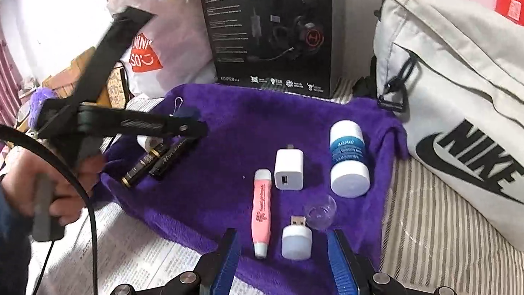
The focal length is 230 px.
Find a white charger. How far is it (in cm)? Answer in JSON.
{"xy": [289, 172], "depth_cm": 20.4}
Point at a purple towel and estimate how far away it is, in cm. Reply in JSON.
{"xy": [204, 197], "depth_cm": 22.2}
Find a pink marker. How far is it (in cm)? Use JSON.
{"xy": [262, 190], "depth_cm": 20.8}
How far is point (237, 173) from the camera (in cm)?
24.0
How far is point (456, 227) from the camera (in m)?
0.181
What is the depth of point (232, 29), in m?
0.292
